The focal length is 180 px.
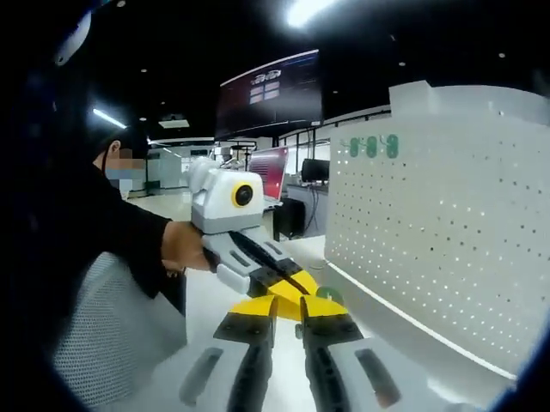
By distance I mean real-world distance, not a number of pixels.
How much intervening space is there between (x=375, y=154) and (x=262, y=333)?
0.357m

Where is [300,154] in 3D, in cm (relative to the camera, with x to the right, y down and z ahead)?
(38.7, -162.3, 498.3)

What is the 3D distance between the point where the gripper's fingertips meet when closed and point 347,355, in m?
0.083

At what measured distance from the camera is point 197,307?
0.293 meters

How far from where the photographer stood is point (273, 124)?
2.184ft

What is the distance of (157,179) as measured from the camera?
4.117m

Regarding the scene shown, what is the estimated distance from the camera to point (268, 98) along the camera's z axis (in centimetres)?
65.2

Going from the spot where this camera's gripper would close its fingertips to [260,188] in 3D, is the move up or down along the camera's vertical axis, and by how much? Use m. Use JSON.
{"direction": "up", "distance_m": 0.080}

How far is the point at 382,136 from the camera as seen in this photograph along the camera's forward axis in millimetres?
294

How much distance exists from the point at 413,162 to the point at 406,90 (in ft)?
9.759

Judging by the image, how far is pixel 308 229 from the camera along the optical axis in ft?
9.192

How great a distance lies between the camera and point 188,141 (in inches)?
164.54

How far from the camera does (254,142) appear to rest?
5038 mm

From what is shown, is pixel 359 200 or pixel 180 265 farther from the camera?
pixel 359 200

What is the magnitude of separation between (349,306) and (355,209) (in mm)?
213

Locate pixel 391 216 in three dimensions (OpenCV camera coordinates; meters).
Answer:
(0.196, 0.010, 0.301)

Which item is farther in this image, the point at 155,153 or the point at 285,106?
the point at 155,153

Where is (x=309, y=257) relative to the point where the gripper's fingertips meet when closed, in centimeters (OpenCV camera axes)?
(5.8, 8.6, 40.6)

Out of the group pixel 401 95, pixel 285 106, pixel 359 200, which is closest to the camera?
pixel 359 200

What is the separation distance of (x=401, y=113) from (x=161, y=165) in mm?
5646

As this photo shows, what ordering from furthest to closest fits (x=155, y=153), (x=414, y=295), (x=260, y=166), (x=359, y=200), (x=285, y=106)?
(x=155, y=153), (x=260, y=166), (x=285, y=106), (x=359, y=200), (x=414, y=295)

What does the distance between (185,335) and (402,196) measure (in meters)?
0.447

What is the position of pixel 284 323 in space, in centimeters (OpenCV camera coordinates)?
(-0.5, 20.0, 28.1)

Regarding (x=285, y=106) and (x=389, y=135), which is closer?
(x=389, y=135)

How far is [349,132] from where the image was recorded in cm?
37.4

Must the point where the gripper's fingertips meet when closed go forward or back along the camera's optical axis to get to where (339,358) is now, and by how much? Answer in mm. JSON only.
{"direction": "back", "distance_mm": 83}

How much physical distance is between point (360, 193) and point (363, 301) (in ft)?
0.770
